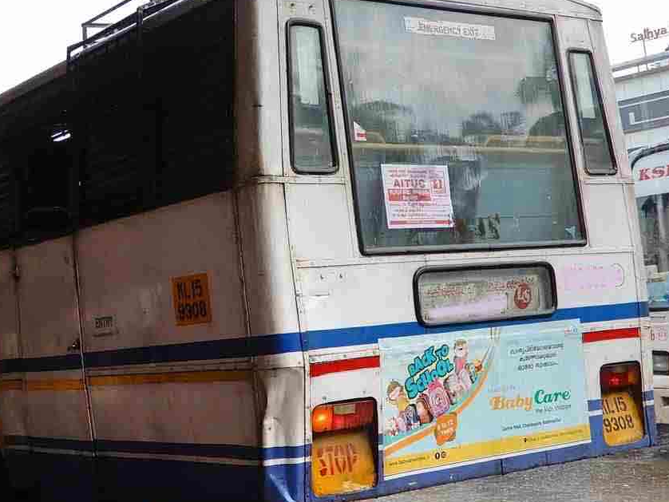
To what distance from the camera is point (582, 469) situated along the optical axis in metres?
10.6

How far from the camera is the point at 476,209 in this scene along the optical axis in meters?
6.14

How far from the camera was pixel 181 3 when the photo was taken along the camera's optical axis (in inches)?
236

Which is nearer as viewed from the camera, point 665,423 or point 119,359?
point 119,359

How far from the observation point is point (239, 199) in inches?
213

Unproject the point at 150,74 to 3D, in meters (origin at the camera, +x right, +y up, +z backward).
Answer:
(-0.94, 0.91, -6.10)

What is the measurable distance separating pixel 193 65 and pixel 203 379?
1.53 m

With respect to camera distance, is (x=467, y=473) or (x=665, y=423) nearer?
(x=467, y=473)

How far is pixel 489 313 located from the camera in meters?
6.10

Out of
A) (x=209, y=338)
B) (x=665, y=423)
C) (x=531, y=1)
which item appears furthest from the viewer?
(x=665, y=423)

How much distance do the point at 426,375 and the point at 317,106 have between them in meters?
1.39

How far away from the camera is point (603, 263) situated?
21.9 ft

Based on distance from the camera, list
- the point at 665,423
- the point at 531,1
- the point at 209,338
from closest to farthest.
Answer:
the point at 209,338 < the point at 531,1 < the point at 665,423

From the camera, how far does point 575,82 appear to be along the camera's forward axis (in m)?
6.82

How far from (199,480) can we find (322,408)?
0.78 m

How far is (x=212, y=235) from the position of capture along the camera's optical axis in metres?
5.58

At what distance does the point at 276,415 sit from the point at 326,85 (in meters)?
1.58

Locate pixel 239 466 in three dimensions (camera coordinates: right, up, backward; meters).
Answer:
(-0.43, -0.98, -5.46)

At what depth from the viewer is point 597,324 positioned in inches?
259

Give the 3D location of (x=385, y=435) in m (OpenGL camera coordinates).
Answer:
(0.24, -0.86, -5.64)

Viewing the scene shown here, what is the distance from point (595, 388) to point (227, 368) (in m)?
2.13

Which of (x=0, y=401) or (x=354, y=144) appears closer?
(x=354, y=144)

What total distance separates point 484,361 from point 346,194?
3.72 ft
